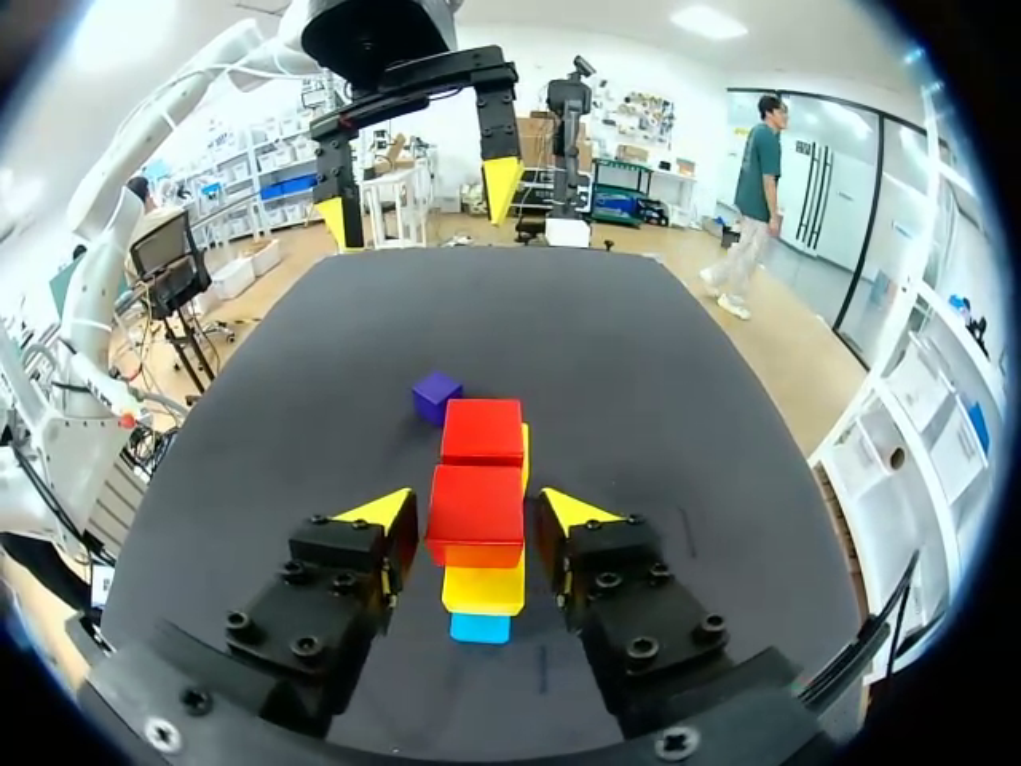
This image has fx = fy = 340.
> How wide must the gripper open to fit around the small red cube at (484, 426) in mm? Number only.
29
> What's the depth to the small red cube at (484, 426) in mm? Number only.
129
